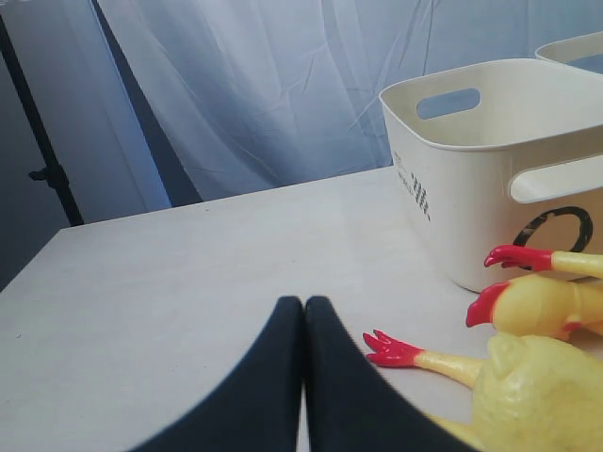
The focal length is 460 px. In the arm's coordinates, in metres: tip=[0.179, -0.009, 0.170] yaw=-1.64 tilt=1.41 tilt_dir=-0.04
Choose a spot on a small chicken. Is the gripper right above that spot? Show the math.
Small chicken: at (537, 386)
Going straight down, the gripper lands: below the picture
Offset right in the picture ≈ 0.097 m
Offset up in the picture ≈ 0.072 m
Picture right, in the arm's axes = (cos(yaw), sin(yaw)) = (cos(-1.64), sin(-1.64)) = (-0.069, -0.998)
Picture up, in the arm's axes = (-sin(yaw), cos(yaw)) = (0.998, -0.069)
Move = offset right · picture right + offset up · picture up = 0.097 · (-0.069, -0.998) + 0.072 · (0.998, -0.069) = (0.065, -0.102) m
Target = tip + move = (0.179, -0.009) + (0.065, -0.102) = (0.244, -0.111) m
Distance to move = √(0.065² + (-0.102)²) = 0.121 m
Lined up (within 0.02 m)? 0.121 ≥ 0.02, so no
